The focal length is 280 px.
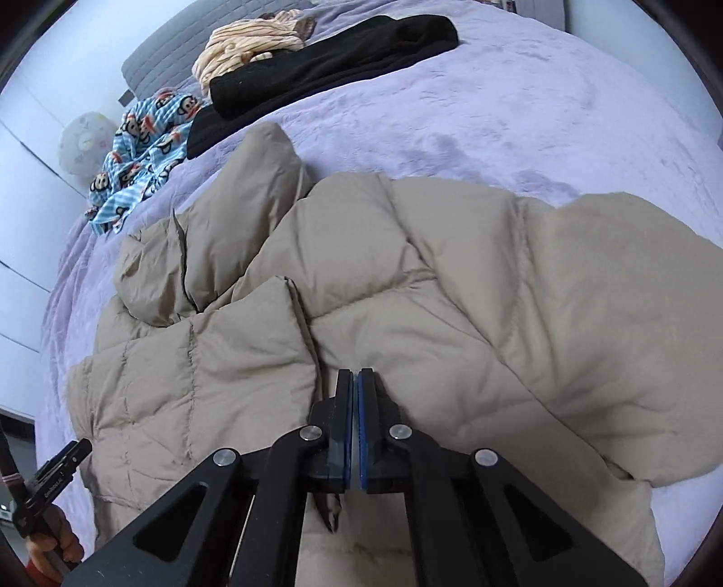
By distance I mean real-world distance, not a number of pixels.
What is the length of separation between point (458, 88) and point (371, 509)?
0.367 meters

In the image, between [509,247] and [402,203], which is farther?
[402,203]

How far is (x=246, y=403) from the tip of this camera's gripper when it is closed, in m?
0.059

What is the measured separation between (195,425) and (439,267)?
0.541 ft

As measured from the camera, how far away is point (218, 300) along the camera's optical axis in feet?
0.601

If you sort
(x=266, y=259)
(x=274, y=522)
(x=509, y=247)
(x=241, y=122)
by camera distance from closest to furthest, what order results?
(x=274, y=522) → (x=509, y=247) → (x=266, y=259) → (x=241, y=122)

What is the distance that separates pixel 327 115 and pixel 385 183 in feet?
0.612

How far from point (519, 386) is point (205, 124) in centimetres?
54.2

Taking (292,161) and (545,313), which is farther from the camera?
(292,161)

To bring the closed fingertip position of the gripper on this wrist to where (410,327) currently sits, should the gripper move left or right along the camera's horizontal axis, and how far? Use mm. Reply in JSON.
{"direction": "right", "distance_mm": 23}

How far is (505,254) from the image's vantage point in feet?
0.374

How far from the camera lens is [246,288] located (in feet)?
0.566

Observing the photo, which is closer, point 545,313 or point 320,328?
point 545,313

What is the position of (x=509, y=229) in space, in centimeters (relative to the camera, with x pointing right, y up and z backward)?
(7.8, 3.8, -12.0)

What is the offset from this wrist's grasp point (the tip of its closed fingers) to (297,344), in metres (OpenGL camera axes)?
(-0.029, 0.018, -0.005)

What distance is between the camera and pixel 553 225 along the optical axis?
3.95 inches

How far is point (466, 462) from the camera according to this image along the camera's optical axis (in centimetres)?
6.0

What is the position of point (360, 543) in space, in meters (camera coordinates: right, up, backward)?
(0.002, -0.089, -0.076)

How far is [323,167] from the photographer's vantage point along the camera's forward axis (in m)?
0.230

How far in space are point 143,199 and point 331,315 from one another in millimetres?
499

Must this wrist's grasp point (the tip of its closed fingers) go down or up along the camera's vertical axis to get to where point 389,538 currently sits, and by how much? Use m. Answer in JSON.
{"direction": "down", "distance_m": 0.048}

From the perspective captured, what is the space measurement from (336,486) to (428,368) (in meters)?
0.062

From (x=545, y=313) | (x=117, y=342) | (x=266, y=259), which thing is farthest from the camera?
(x=117, y=342)

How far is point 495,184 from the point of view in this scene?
6.35 inches

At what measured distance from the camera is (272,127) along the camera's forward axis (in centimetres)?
16.8

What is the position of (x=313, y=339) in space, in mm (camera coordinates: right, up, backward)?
(-20, -17, -140)

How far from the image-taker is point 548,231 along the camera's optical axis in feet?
0.328
